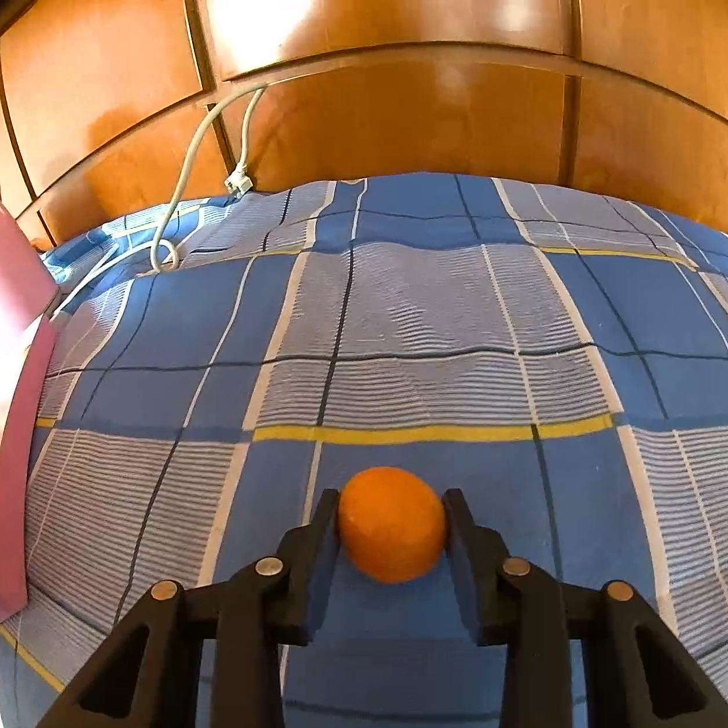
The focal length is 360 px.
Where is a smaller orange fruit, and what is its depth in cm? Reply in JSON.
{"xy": [390, 515], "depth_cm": 9.7}
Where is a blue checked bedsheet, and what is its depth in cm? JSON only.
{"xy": [628, 400], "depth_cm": 14.3}
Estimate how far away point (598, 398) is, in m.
0.145
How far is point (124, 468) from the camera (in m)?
0.146
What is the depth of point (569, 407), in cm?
14.5
